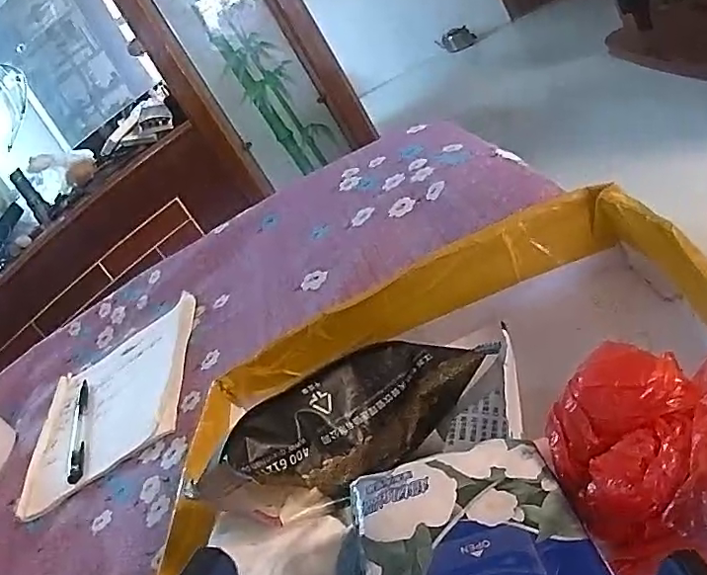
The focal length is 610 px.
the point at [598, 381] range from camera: 14.6 centimetres
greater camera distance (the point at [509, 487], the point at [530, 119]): the point at [530, 119]
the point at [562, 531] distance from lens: 12.8 centimetres
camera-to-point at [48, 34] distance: 112.3 centimetres
